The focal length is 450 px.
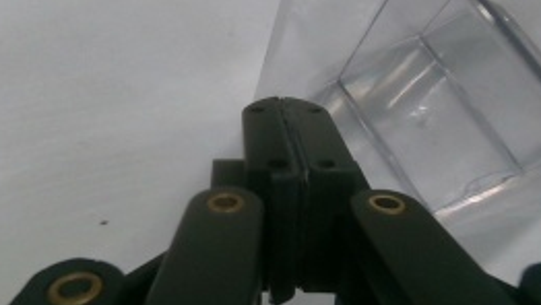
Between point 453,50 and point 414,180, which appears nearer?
point 414,180

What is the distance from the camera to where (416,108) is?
0.544 feet

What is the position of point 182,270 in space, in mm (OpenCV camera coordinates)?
(-13, 17, 63)

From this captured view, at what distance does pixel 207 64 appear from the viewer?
0.157 metres

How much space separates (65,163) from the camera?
5.32 inches

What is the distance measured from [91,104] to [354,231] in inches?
4.01

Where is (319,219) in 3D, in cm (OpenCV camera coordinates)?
(0.9, 1.3, 8.8)

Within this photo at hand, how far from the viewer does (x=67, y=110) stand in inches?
5.57

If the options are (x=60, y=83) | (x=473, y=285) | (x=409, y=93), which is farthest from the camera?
(x=409, y=93)

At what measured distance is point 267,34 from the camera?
0.546 ft

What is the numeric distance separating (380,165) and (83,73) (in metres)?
0.104

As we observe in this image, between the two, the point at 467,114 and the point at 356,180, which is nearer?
the point at 356,180

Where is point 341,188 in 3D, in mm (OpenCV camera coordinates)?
(14, 7, 88)

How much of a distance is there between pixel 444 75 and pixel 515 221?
0.059 m

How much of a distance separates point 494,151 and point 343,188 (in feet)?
0.335

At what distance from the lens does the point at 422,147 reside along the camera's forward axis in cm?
16.0

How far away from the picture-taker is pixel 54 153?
0.136m

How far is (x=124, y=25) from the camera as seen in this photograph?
15.7cm

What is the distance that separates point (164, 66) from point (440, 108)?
0.100m

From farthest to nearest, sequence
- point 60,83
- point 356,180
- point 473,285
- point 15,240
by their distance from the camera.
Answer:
1. point 60,83
2. point 15,240
3. point 356,180
4. point 473,285

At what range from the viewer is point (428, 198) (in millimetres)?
154

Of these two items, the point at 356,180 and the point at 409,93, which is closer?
the point at 356,180

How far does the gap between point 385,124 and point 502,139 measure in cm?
4.5
